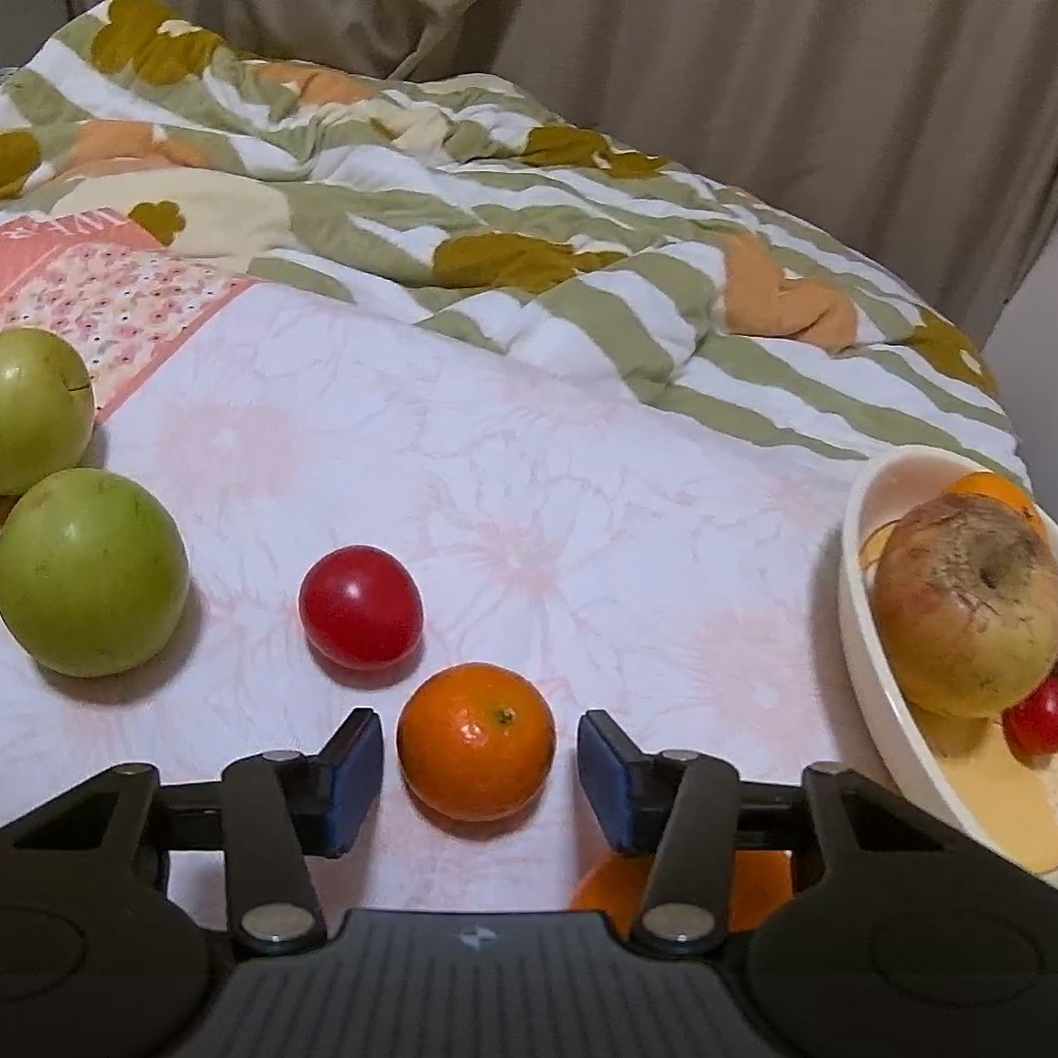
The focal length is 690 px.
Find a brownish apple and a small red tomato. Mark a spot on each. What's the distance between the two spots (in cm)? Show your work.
Brownish apple: at (966, 584), depth ≈ 16.3 cm
Small red tomato: at (361, 613), depth ≈ 16.7 cm
Gap in the image plane ≈ 17.2 cm
Depth gap = 16.7 - 16.3 = 0.4 cm
Distance = √(gap in the image plane² + depth gap²) = √(17.2² + 0.4²) = 17.2 cm
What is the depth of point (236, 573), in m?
0.190
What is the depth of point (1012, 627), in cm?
15.3
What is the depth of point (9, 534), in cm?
13.8
